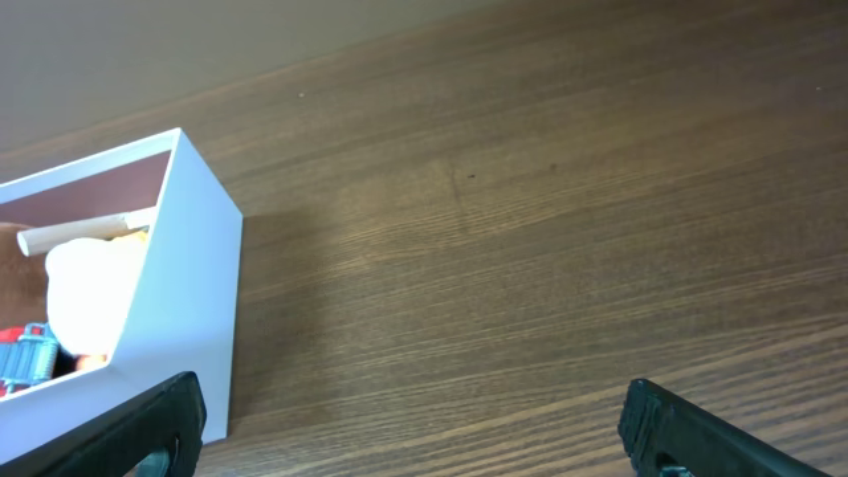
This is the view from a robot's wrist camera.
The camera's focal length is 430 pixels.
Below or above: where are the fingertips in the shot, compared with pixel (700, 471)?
The fingertips appear above pixel (700, 471) in the shot.
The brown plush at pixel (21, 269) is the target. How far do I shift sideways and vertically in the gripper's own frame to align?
Go 25.2 cm to the left and 5.9 cm down.
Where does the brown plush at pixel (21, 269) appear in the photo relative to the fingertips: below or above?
The brown plush at pixel (21, 269) appears above the fingertips in the photo.
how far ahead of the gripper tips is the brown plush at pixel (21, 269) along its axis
Approximately 16.2 cm.
